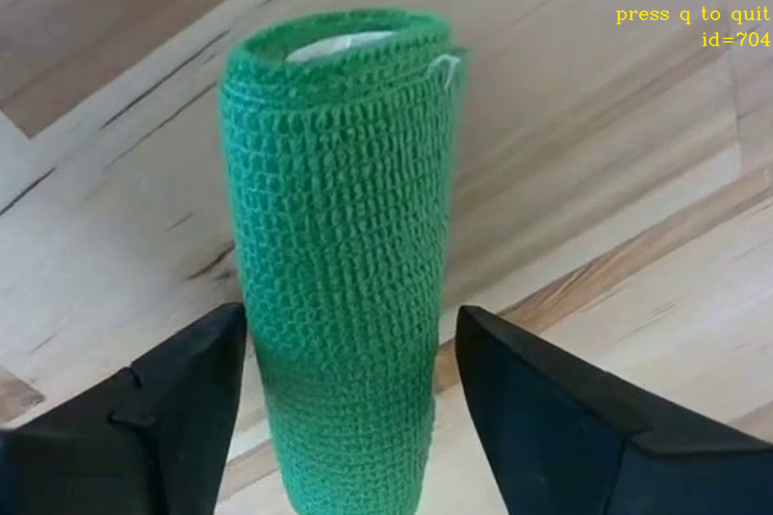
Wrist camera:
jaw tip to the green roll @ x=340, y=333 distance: 2.2cm
